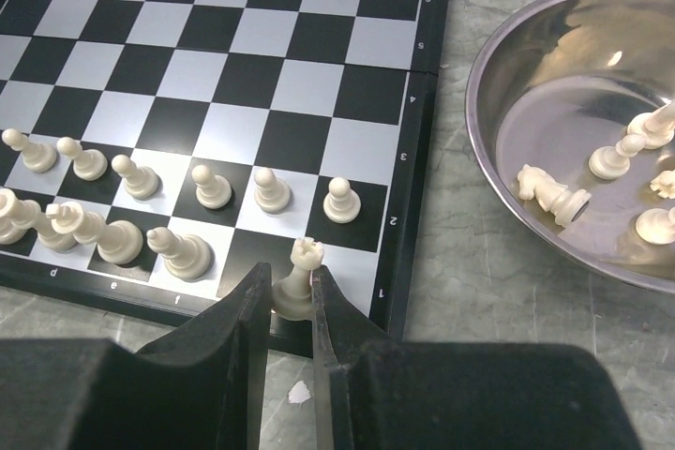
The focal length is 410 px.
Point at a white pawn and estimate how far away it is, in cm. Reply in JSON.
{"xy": [88, 159], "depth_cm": 19.4}
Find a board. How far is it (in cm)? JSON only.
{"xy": [157, 80], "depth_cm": 21.7}
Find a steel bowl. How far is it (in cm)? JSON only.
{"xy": [585, 61], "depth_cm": 19.8}
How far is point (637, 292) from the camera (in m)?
0.169
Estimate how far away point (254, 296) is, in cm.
10.7
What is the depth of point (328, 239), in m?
0.175
